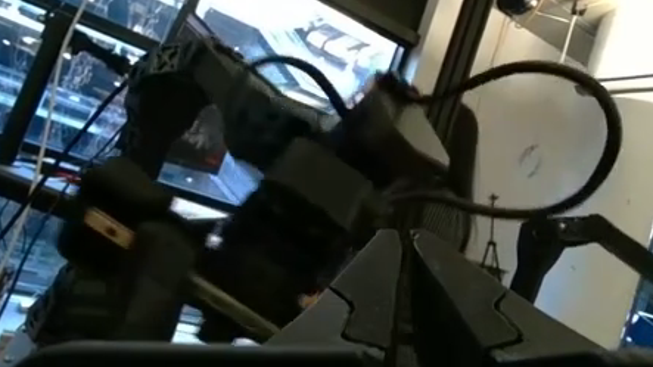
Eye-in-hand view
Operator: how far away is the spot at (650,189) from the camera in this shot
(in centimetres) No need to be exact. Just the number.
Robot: 293
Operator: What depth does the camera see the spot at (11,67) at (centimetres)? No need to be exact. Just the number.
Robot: 294
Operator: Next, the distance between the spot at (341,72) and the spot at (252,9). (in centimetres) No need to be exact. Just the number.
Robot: 76
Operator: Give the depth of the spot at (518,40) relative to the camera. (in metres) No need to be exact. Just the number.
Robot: 3.36
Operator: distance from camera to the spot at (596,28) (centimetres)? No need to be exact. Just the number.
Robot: 344
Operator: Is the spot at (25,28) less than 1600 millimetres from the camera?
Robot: No
